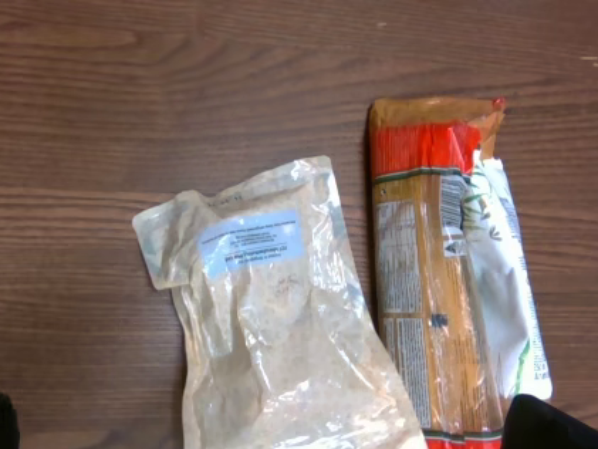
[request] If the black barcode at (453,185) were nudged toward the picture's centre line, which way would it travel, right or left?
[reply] Left
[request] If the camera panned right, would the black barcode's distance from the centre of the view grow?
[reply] No
